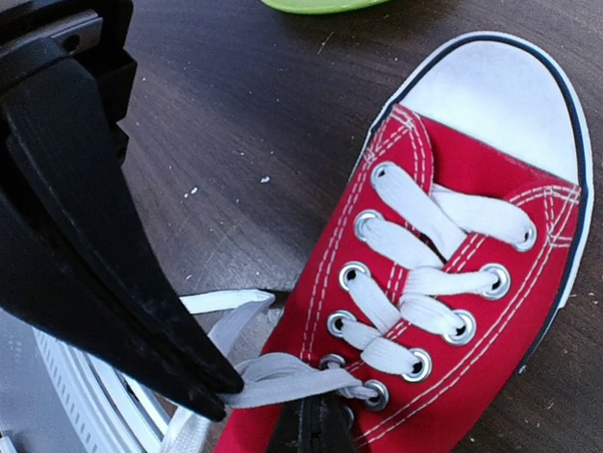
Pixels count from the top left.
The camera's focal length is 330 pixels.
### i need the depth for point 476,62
Approx. 3.5 in

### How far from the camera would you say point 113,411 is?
Approx. 7.6 in

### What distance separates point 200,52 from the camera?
Approx. 8.6 in

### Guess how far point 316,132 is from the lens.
Approx. 6.3 in

